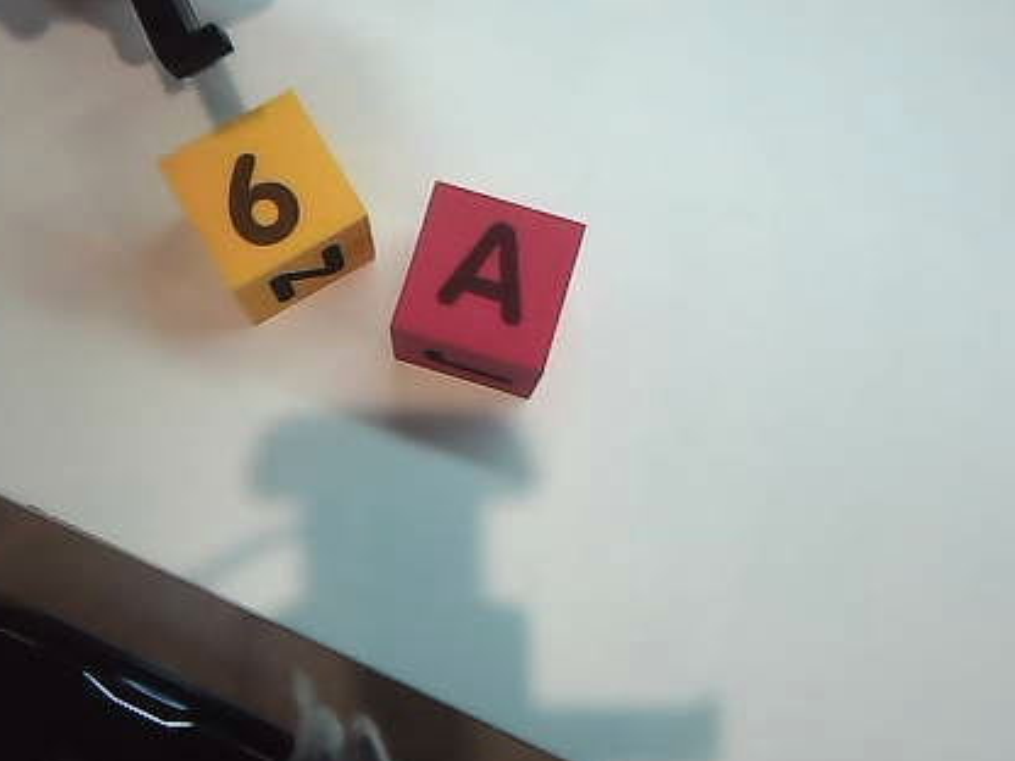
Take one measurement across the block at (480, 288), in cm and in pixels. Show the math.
Physical size ≈ 4.9 cm
Edges: (411, 267), (560, 312)
Apparent size = √((560 − 411)² + (312 − 267)²) = 156 px
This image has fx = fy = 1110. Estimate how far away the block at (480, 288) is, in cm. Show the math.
Distance from the camera = focal length × physical size ÷ apparent size = 1110 × 4.9 ÷ 156 = 34.9 cm
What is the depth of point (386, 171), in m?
0.409
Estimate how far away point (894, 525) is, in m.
0.385
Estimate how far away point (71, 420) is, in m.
0.386
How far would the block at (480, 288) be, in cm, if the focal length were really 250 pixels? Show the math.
Distance from the camera = focal length × physical size ÷ apparent size = 250 × 4.9 ÷ 156 = 7.9 cm
